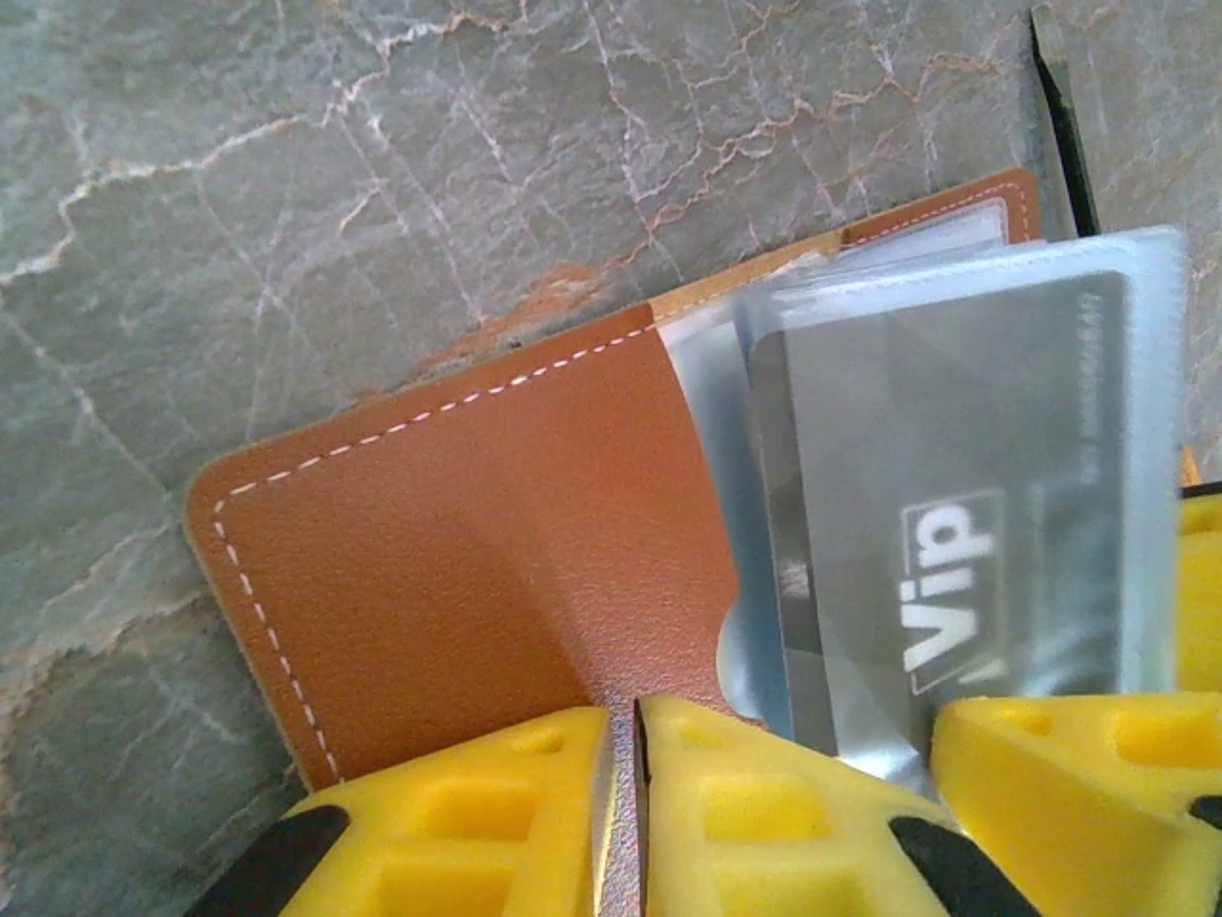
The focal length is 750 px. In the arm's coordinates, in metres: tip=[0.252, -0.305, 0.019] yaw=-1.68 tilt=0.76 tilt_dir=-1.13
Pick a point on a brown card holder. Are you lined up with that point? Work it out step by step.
Brown card holder: pixel (482, 553)
Spot straight below the gripper: (611, 738)
Gap right in the image ≈ -0.016 m
Gap up in the image ≈ 0.025 m
Image right, in the arm's axes = (cos(yaw), sin(yaw)) = (cos(-1.68), sin(-1.68)) = (-0.109, -0.994)
Image up, in the arm's axes = (-sin(yaw), cos(yaw)) = (0.994, -0.109)
Move = gap right × image right + gap up × image up = -0.016 × (-0.109, -0.994) + 0.025 × (0.994, -0.109) = (0.027, 0.013) m
Target = tip + move = (0.252, -0.305) + (0.027, 0.013) = (0.279, -0.292) m
Length of the move = √(0.027² + 0.013²) = 0.030 m
Lined up (within 0.02 m)? 0.030 ≥ 0.02, so no
